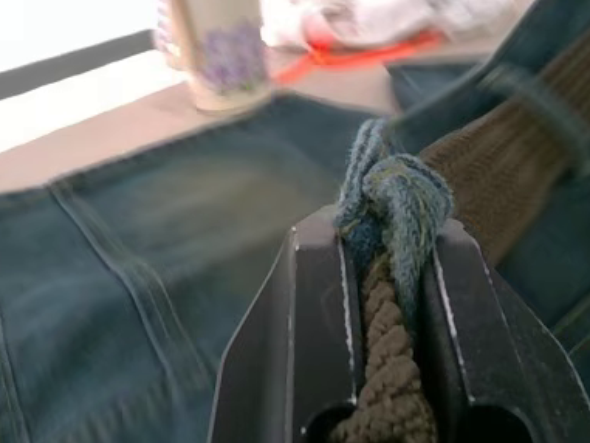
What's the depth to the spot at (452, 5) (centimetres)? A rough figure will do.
60 centimetres or so.

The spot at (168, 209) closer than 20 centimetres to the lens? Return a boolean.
False

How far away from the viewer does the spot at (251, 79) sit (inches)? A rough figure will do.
20 inches.

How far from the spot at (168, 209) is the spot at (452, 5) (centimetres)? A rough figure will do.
They're about 39 centimetres apart.

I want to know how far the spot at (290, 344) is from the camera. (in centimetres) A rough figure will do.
It's 6 centimetres away.

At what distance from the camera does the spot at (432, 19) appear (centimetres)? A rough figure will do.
It's 61 centimetres away.

